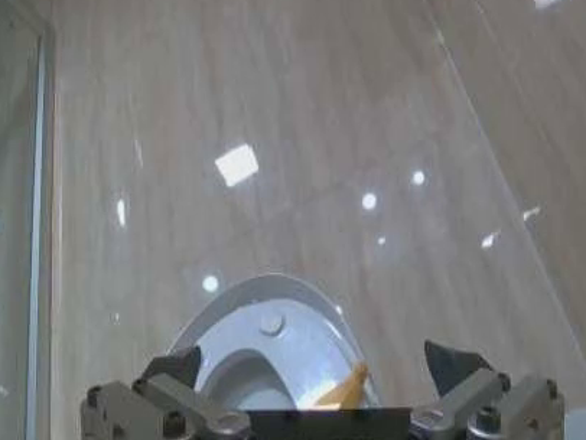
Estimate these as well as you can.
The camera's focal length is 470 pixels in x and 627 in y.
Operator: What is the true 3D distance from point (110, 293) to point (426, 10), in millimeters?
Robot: Close to 908 millimeters.
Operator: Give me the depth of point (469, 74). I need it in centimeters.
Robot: It's 92.4 centimeters away.
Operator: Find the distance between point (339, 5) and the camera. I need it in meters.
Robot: Roughly 1.185 meters.
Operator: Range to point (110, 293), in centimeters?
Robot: Maybe 113.7 centimeters.
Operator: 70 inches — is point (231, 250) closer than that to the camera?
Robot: yes
